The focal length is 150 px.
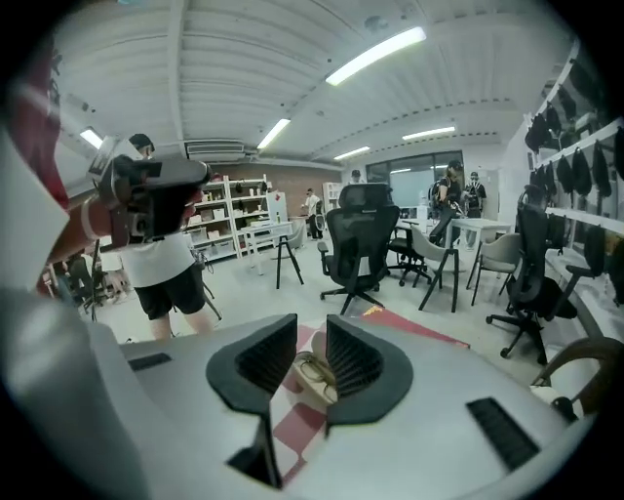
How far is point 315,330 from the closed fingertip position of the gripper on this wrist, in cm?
34.6

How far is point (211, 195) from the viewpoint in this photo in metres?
2.953

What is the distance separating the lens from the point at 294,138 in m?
3.384

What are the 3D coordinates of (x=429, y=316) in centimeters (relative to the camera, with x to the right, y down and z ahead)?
(109.3, 67.1, 105.4)

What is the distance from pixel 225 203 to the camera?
10.592ft

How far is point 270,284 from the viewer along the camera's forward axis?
2.050m

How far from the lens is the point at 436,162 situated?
3.333 metres

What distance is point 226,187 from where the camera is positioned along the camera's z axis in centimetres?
303.3

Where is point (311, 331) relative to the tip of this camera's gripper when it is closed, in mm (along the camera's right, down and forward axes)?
(9, 200, 281)

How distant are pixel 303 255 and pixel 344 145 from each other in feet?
10.806

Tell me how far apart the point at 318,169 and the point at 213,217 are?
4107 millimetres

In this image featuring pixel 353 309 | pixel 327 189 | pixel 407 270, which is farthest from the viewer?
pixel 327 189

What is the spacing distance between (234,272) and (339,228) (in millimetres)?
2351

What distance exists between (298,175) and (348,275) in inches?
181.73

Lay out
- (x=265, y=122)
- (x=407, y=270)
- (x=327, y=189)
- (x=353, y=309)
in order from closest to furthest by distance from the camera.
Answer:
(x=353, y=309), (x=407, y=270), (x=265, y=122), (x=327, y=189)

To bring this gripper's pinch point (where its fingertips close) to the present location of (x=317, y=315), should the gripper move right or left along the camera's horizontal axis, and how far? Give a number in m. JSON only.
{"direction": "right", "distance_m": 0.070}

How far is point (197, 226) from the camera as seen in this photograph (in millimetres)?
2848

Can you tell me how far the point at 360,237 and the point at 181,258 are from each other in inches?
48.64

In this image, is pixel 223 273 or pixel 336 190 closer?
pixel 223 273

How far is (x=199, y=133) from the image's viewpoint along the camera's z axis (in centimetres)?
217.2

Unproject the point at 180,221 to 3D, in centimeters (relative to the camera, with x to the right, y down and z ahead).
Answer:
(-17.8, -3.1, 16.1)

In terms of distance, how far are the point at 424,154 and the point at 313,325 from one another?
5641 millimetres

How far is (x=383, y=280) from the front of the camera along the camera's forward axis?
5.876 ft

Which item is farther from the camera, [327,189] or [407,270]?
[327,189]

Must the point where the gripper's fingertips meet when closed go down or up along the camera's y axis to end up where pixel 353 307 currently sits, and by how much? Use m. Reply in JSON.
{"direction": "down", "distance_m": 0.592}

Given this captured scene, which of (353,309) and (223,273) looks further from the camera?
(223,273)

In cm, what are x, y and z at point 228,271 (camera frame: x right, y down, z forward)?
(-158.5, 53.7, 258.9)
